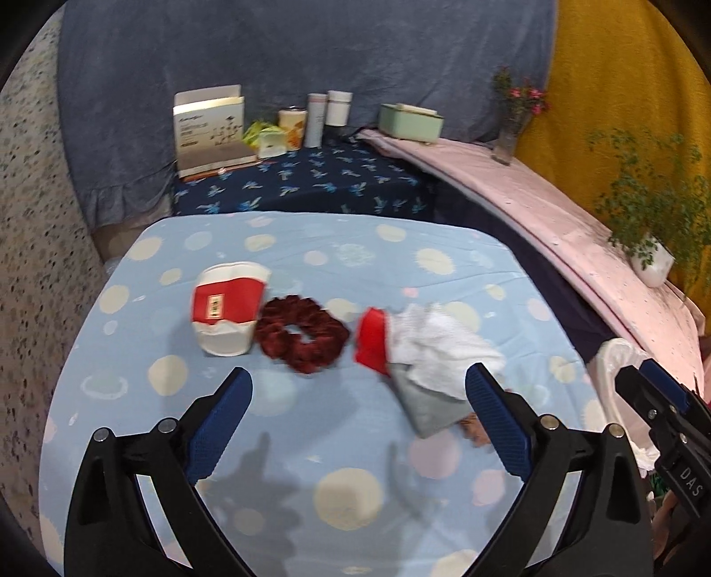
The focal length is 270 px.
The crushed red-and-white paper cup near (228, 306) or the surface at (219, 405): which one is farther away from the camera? The crushed red-and-white paper cup near (228, 306)
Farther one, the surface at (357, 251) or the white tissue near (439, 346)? The surface at (357, 251)
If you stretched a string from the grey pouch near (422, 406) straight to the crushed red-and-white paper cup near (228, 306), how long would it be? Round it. Approx. 20 centimeters
